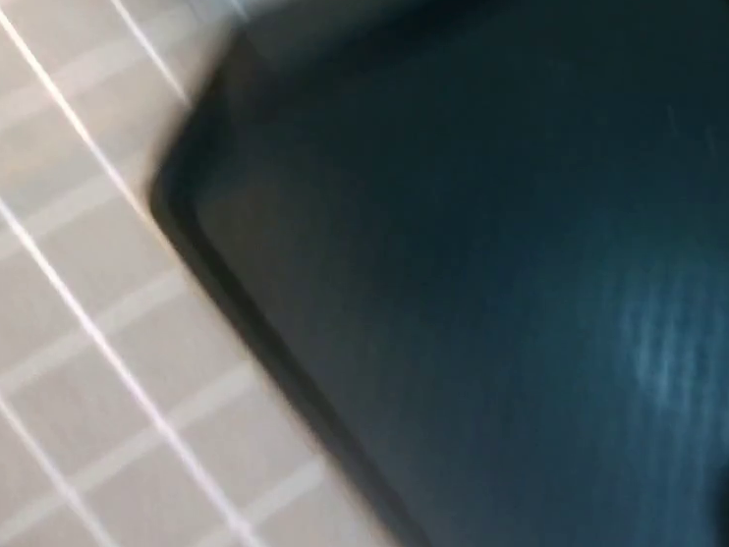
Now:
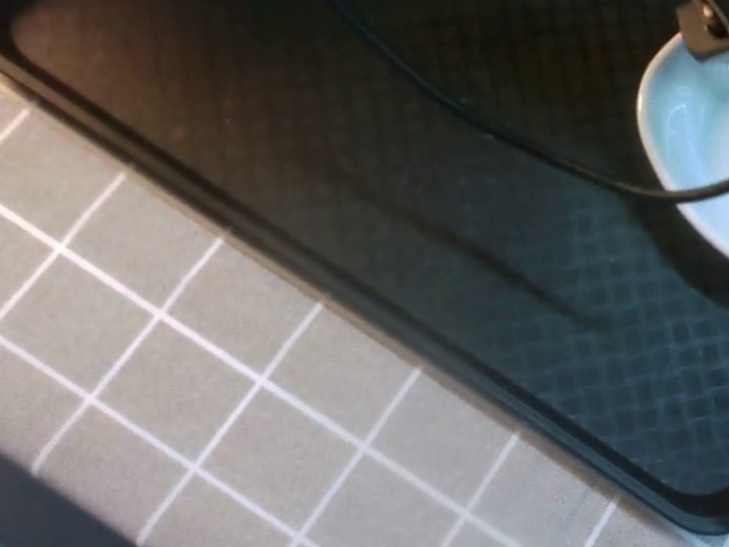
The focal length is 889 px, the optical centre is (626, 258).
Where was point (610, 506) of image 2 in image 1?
out of view
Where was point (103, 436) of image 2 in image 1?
out of view
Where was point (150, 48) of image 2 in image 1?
[323, 254]
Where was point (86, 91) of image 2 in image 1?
[247, 280]
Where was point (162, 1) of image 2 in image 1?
[350, 208]
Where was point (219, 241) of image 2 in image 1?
[321, 474]
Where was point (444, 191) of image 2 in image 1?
[551, 490]
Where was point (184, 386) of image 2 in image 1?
out of view
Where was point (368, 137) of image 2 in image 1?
[498, 412]
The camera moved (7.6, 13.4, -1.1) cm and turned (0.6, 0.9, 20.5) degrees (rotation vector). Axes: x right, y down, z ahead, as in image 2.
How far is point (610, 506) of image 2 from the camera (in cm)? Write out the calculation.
Same point in image 1: out of view, so can't triangulate
Depth by eye: about 35.9 cm
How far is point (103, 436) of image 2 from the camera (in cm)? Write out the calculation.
Same point in image 1: out of view, so can't triangulate
Depth by eye: about 33.7 cm
